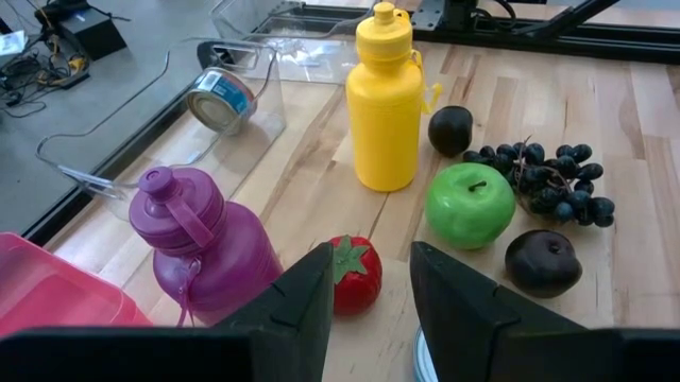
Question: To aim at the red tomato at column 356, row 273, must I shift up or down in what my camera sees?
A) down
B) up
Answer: A

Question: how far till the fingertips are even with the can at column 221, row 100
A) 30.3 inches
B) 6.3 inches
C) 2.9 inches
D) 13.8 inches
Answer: D

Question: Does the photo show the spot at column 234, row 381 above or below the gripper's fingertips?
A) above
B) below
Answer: B

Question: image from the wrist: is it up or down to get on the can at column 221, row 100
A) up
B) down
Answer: A

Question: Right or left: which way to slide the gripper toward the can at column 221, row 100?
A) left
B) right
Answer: A

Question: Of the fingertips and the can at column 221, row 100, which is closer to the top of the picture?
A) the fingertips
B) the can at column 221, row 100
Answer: B

